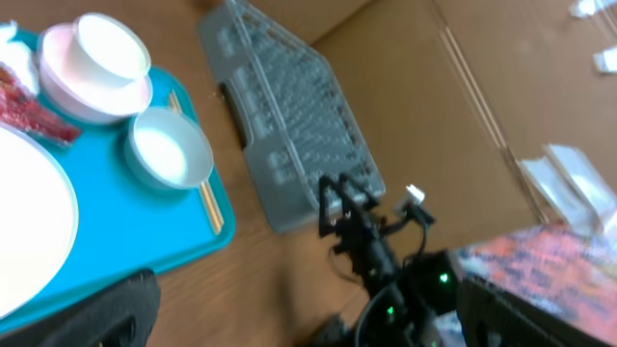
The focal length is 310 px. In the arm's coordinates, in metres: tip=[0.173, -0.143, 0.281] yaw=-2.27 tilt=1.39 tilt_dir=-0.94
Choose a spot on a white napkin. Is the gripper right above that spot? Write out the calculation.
White napkin: pixel (15, 53)
Where the gripper would land: below the image
Offset right in the image ≈ -0.151 m
Offset up in the image ≈ 0.283 m
Image right, in the arm's axes = (cos(yaw), sin(yaw)) = (cos(-2.27), sin(-2.27)) = (-0.644, -0.765)
Image up, in the arm's axes = (-sin(yaw), cos(yaw)) = (0.765, -0.644)
Move = offset right · image right + offset up · image up = -0.151 · (-0.644, -0.765) + 0.283 · (0.765, -0.644) = (0.314, -0.067) m
Target = tip + move = (0.173, -0.143) + (0.314, -0.067) = (0.487, -0.210) m
Length of the move = √(0.314² + (-0.067)²) = 0.321 m
Lined up (within 0.02 m)? 0.321 ≥ 0.02, so no
